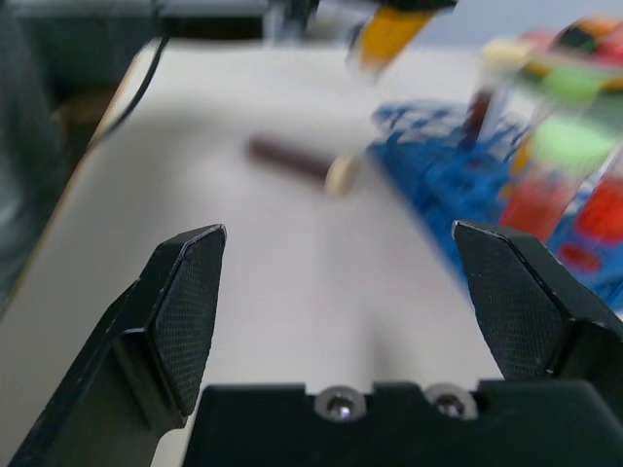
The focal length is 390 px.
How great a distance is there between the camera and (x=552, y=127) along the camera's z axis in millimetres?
193

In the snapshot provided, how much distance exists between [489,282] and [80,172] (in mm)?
365

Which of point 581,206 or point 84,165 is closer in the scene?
point 581,206

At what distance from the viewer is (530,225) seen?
21.6 cm

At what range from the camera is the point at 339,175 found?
1.043ft

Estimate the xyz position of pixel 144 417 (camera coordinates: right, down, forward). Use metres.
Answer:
(-0.028, 0.032, 0.065)

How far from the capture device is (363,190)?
343mm

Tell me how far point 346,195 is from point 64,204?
0.767 feet

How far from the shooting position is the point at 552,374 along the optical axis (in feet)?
0.22

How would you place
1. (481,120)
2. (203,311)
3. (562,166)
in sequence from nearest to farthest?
(203,311) → (562,166) → (481,120)

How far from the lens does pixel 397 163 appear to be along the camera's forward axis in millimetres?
334

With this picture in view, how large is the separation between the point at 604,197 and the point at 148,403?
267 millimetres

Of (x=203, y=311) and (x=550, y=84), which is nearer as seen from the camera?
(x=203, y=311)

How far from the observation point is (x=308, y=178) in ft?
1.14

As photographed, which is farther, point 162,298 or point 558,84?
point 558,84

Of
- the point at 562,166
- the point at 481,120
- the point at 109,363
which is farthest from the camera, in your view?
the point at 481,120

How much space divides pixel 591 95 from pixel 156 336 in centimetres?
29.9

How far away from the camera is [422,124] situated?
36.0 cm

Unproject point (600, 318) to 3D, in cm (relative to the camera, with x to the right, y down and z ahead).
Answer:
(4.6, 1.3, 6.0)

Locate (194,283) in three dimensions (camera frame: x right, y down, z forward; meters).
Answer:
(-0.023, 0.010, 0.078)

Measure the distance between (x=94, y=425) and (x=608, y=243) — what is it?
0.28 meters

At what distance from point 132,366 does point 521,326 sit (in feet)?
0.23

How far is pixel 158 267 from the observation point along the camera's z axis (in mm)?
71
